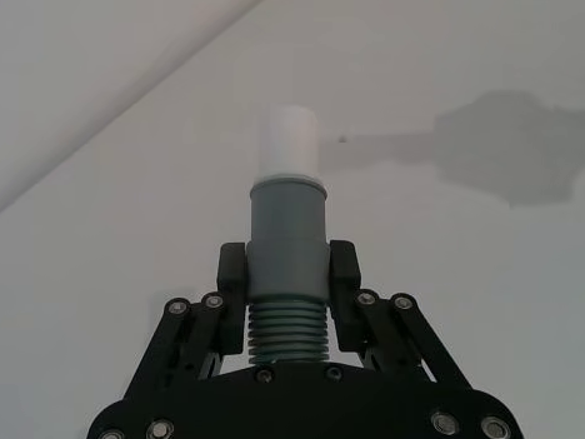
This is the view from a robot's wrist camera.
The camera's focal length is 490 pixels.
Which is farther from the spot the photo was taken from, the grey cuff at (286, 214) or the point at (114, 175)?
point at (114, 175)
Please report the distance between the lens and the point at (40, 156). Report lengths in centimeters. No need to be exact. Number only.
40
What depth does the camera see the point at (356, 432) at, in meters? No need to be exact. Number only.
0.10
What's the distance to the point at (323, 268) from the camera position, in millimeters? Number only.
162
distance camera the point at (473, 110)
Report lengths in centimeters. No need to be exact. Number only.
36
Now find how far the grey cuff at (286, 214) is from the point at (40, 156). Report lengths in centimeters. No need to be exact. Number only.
32
